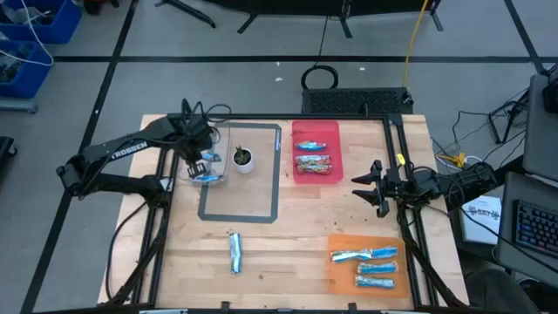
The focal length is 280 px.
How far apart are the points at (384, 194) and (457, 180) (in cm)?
24.2
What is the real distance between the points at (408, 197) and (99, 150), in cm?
86.2
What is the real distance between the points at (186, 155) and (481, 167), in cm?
94.2
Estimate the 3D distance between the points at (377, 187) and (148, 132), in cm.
68.1
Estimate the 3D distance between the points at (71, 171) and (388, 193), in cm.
86.1
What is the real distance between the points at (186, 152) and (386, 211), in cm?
62.3
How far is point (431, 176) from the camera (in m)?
0.780
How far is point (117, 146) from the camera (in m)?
0.690
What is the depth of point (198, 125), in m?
0.816
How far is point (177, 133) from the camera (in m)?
0.761
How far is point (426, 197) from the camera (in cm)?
88.0
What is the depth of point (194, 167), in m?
0.898
